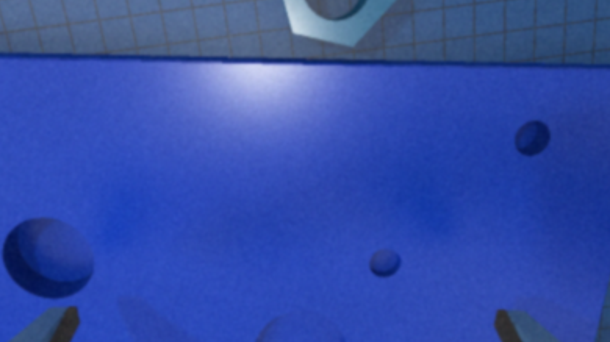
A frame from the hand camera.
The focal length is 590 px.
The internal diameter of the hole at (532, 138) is 1.0 cm.
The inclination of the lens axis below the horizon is 73°.
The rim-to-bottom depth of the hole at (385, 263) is 0.4 cm.
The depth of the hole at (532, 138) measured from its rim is 0.8 cm.
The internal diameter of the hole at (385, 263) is 0.9 cm.
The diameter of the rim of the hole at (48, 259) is 2.5 cm.
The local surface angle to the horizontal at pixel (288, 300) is 0°.
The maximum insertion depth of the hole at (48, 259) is 1.1 cm.
